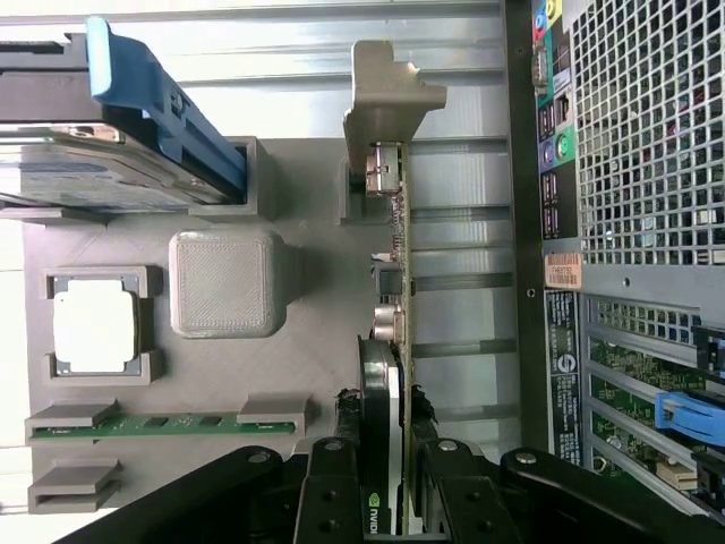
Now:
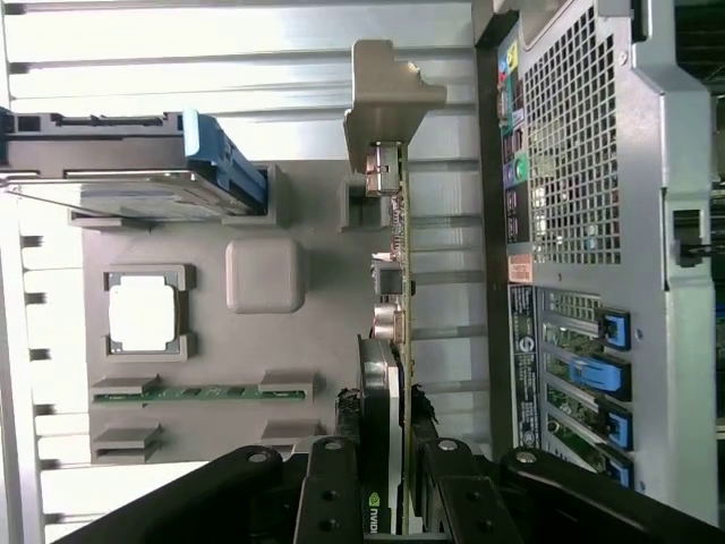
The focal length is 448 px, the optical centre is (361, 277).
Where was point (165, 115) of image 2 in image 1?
[68, 38]
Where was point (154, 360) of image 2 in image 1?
[110, 384]
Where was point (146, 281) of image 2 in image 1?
[99, 286]
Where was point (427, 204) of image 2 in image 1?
[442, 193]
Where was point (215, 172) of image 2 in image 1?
[156, 134]
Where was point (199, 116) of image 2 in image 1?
[113, 35]
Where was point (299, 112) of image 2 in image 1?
[289, 81]
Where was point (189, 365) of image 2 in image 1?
[154, 389]
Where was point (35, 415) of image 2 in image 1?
out of view
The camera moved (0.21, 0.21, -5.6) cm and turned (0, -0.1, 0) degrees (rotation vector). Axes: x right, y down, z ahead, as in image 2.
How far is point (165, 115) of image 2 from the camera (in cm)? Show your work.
Same point in image 1: (68, 38)
Lens distortion: small
Without the rotation = (68, 38) rotated by (0, 0.1, 0) degrees = (69, 38)
Parallax in x = 69 - 165 = -96 px
Pixels from centre = 69 - 361 = -292 px
Depth = (focal length × move right - pixels from centre × move ahead) / parallax = (448 × 0.21 - (-292) × (-5.6)) / (-96) = (94.08 - 1635.2) / (-96) = -1541.12 / (-96) = 16.1 cm
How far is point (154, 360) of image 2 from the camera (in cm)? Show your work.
Same point in image 1: (110, 384)
Lens distortion: small
Without the rotation = (110, 384) rotated by (0, 0.1, 0) degrees = (111, 384)
Parallax in x = 111 - 154 = -43 px
Pixels from centre = 111 - 361 = -250 px
Depth = (focal length × move right - pixels from centre × move ahead) / parallax = (448 × 0.21 - (-250) × (-5.6)) / (-43) = (94.08 - 1400) / (-43) = -1305.92 / (-43) = 30.4 cm
